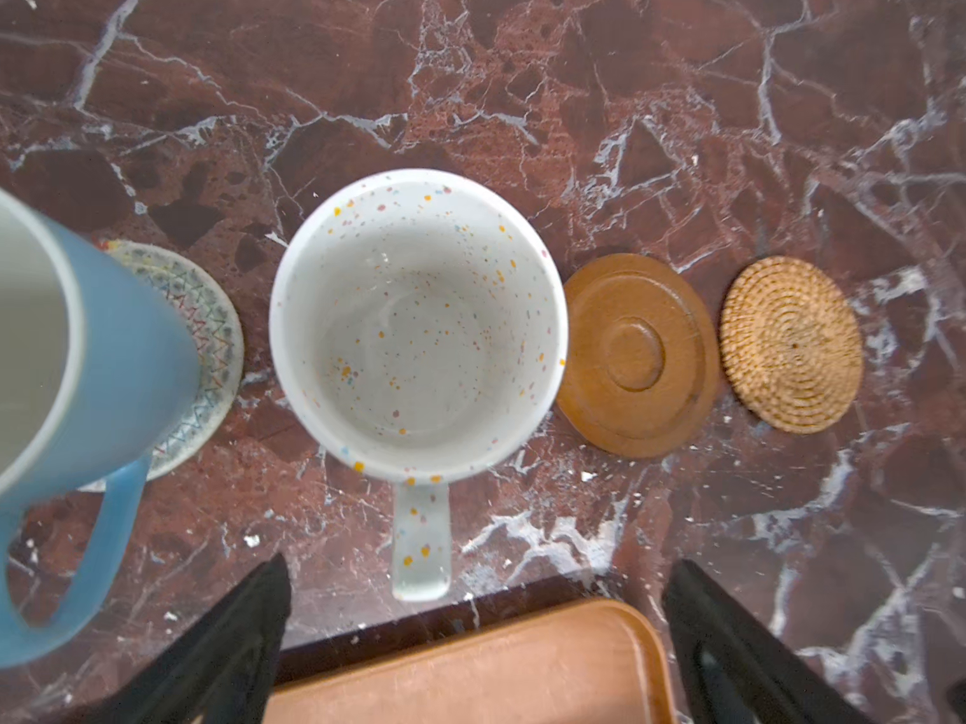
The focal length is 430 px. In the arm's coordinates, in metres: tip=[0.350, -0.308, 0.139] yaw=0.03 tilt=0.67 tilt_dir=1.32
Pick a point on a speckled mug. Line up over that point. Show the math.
Speckled mug: at (419, 325)
Going straight down, the gripper lands at: (445, 545)
Gap right in the picture: about -0.002 m
Gap up in the picture: about 0.081 m
Picture right, in the arm's axes = (cos(yaw), sin(yaw)) = (cos(0.03), sin(0.03)) = (1.000, 0.030)
Picture up, in the arm's axes = (-sin(yaw), cos(yaw)) = (-0.030, 1.000)
Move = gap right * picture right + gap up * picture up = -0.002 * (1.000, 0.030) + 0.081 * (-0.030, 1.000) = (-0.004, 0.081) m
Target = tip + move = (0.350, -0.308) + (-0.004, 0.081) = (0.346, -0.227) m
Length of the move = sqrt((-0.004)^2 + 0.081^2) = 0.081 m
Lined up before moving (within 0.02 m)? 0.081 >= 0.02, so no
